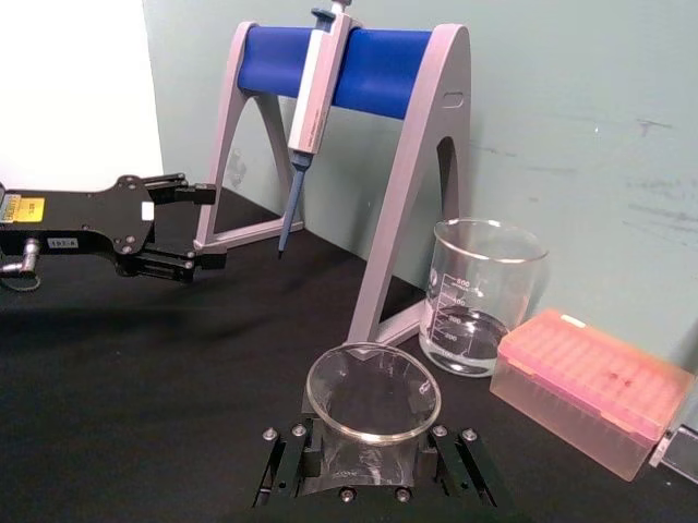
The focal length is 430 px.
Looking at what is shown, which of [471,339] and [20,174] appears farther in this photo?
[20,174]

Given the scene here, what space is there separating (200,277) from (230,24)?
0.431 m

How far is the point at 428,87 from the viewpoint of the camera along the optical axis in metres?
0.319

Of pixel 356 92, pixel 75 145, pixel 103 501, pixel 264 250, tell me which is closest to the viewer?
pixel 103 501

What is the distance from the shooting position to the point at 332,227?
617 mm

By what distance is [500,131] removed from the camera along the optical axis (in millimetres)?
398

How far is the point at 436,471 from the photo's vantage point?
13.9 centimetres

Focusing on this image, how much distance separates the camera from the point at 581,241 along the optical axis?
0.369m

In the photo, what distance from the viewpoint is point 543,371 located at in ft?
1.054

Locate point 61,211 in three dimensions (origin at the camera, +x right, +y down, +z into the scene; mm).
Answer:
(-201, -35, 301)

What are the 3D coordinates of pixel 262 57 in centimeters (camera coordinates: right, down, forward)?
(-9.1, -22.3, 46.6)

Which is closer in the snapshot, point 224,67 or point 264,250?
point 264,250

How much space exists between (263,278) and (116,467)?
0.266 meters

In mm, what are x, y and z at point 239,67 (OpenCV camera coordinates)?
(-123, -225, 492)

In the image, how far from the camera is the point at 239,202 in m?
0.749

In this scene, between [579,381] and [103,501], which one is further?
[579,381]

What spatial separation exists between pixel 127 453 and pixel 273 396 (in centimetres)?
10.6

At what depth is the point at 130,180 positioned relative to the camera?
1.120 ft

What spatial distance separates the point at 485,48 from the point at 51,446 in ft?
1.517

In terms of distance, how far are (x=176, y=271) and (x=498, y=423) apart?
270 mm

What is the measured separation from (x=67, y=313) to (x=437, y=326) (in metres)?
0.354

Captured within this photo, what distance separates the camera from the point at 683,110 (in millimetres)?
297

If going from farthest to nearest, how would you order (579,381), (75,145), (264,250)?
(75,145) > (264,250) > (579,381)
